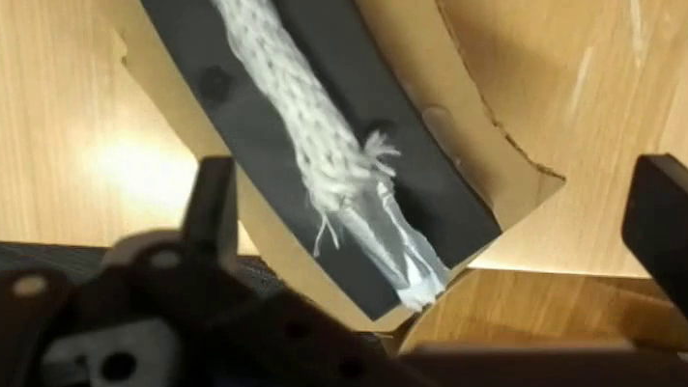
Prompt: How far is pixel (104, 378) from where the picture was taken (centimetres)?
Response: About 10.6 centimetres.

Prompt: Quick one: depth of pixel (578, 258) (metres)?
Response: About 0.374 metres.

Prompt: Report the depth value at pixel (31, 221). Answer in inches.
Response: About 13.7 inches.

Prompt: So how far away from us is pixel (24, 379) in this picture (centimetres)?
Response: About 8.8 centimetres.

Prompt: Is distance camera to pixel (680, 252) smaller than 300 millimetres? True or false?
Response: True.

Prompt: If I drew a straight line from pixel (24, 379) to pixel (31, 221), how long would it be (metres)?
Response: About 0.286 metres.

